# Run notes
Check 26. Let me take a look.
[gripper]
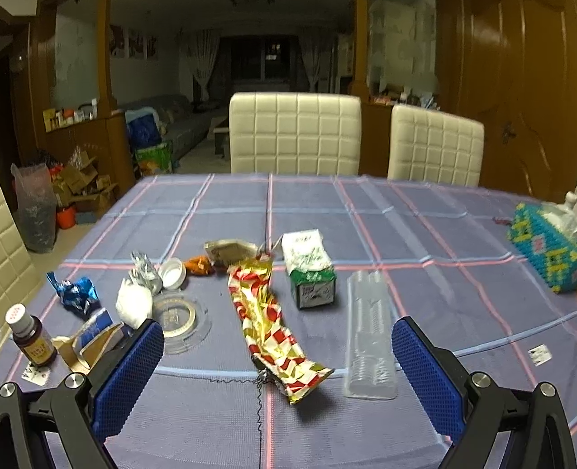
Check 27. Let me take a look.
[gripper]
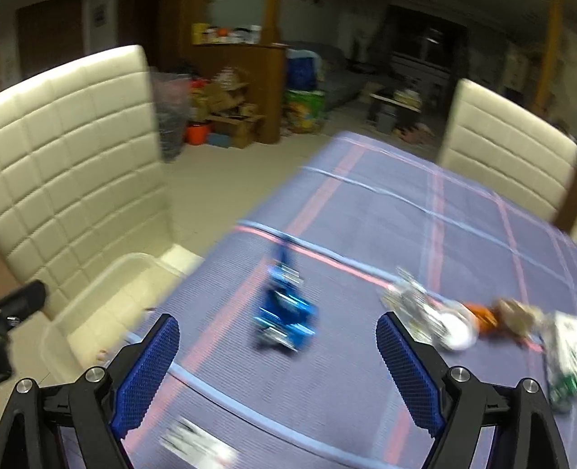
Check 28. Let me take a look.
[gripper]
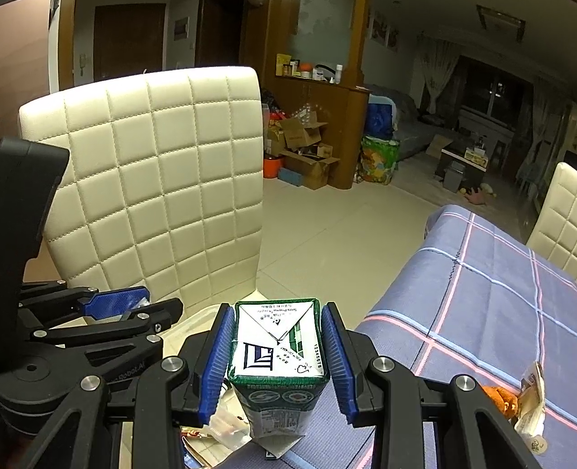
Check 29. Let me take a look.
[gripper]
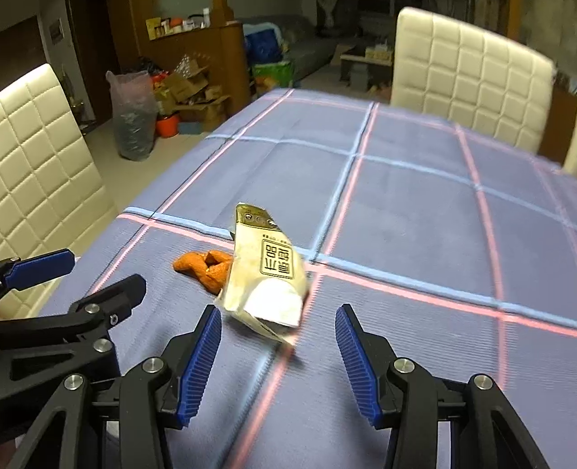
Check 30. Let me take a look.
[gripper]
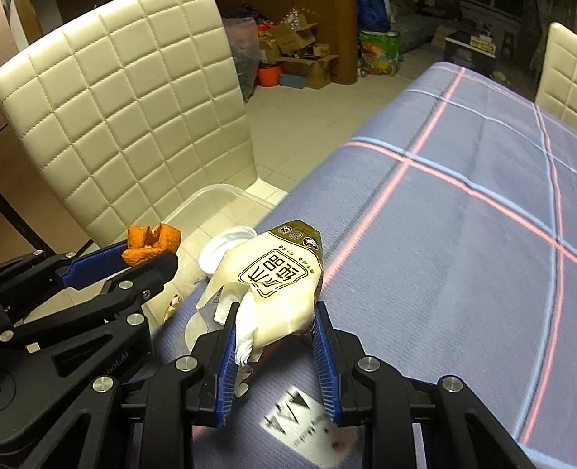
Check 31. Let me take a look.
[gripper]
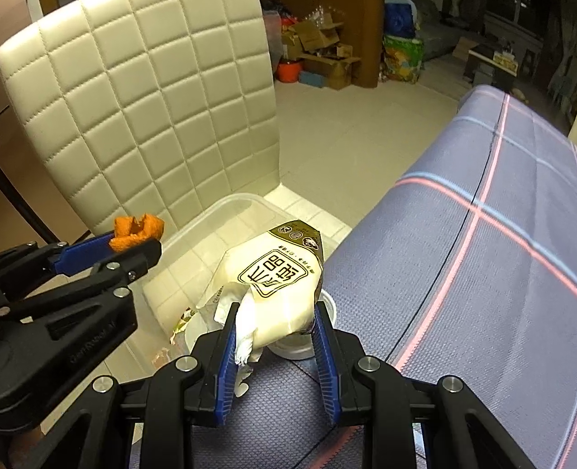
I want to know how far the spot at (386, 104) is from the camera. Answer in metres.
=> 1.84 m
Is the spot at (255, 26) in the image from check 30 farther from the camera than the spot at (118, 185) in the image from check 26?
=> No
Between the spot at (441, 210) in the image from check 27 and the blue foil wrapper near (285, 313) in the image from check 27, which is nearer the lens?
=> The blue foil wrapper near (285, 313) in the image from check 27
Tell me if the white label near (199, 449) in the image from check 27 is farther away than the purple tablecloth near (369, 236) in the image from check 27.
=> No
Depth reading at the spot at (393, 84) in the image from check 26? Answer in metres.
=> 2.12 m
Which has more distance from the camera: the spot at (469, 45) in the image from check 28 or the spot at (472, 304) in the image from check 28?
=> The spot at (469, 45) in the image from check 28
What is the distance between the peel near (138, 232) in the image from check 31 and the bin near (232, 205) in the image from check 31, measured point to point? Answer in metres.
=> 0.24 m
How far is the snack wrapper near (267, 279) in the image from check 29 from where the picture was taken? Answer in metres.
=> 0.16 m
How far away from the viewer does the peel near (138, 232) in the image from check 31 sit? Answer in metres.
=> 0.17 m
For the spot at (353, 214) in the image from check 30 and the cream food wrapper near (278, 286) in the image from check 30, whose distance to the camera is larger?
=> The spot at (353, 214) in the image from check 30
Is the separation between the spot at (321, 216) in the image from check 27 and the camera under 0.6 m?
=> Yes
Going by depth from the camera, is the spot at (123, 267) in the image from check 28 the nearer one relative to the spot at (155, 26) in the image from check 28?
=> Yes
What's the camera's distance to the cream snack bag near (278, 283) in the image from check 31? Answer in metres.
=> 0.11 m
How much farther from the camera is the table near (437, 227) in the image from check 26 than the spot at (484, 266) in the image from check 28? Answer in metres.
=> 0.15 m
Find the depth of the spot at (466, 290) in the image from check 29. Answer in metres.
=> 0.18 m
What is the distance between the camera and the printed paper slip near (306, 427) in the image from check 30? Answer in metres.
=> 0.11 m
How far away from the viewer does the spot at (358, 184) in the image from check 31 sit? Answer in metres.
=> 1.33 m
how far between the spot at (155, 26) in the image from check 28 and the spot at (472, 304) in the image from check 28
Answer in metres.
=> 4.43 m
